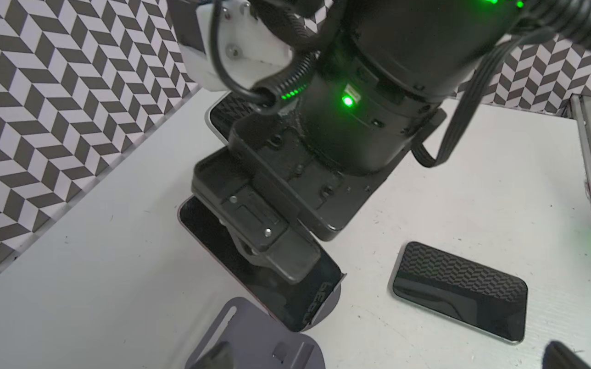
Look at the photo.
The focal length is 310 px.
**What is the distance between the point at x=420, y=8 and the point at x=311, y=215, measured point to point?
[A] 5.3cm
[B] 8.8cm
[C] 3.1cm
[D] 1.9cm**
B

**Is the point at x=248, y=205 more remote from the camera than the point at x=349, y=104?
[A] No
[B] Yes**
B

**Can you tell me which is farther away, the point at x=420, y=8 or the point at x=327, y=33?
[A] the point at x=327, y=33
[B] the point at x=420, y=8**
A

**How far does the camera sit from the point at x=565, y=70?
[A] 43.8cm
[B] 31.1cm**
A

**How much greater is the camera distance to the point at x=156, y=85 than to the point at x=311, y=215?
[A] 31.2cm
[B] 19.3cm
[C] 50.4cm**
C

**how far away is the point at x=327, y=33 from the point at x=156, y=85
[A] 30.7cm
[B] 59.6cm
[C] 115.9cm**
B

**Checking: how far is the point at x=248, y=205 from the point at x=349, y=104?
[A] 4.7cm
[B] 6.6cm**
B

